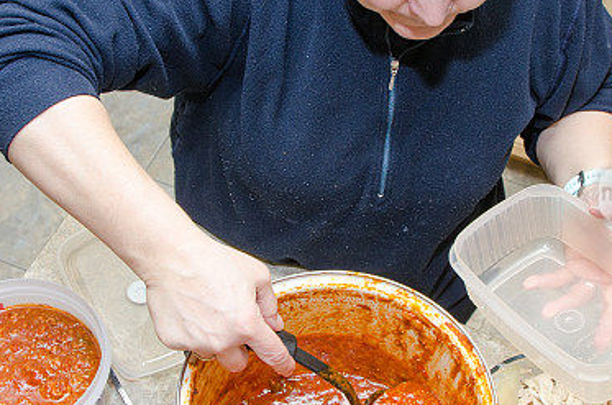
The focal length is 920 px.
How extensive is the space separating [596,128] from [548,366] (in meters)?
0.45

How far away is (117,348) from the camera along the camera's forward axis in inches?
46.3

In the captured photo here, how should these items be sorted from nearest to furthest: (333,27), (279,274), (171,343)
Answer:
1. (171,343)
2. (333,27)
3. (279,274)

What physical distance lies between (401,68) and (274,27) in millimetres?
167

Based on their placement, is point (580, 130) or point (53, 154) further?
point (580, 130)

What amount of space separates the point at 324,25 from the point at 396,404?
0.46 meters

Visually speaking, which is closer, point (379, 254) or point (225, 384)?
point (225, 384)

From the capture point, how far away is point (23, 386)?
1045 mm

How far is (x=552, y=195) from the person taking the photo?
1133 millimetres

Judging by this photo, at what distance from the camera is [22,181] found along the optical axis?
263 centimetres

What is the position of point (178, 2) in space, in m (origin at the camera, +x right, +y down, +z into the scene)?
(-0.15, -0.23, 1.07)

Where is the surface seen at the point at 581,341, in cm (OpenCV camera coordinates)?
(31, 16, 105)

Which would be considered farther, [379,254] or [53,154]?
[379,254]

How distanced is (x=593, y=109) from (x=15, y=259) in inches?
66.2

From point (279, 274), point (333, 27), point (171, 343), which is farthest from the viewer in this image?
point (279, 274)

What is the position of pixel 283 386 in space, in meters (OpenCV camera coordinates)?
(-0.03, 0.22, 1.08)

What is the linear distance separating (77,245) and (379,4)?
545mm

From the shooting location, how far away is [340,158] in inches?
47.1

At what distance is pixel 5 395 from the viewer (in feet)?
3.39

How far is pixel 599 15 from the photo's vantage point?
4.13 feet

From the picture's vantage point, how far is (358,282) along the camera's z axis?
3.31 ft

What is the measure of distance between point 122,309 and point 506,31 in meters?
0.62

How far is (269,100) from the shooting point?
1168mm
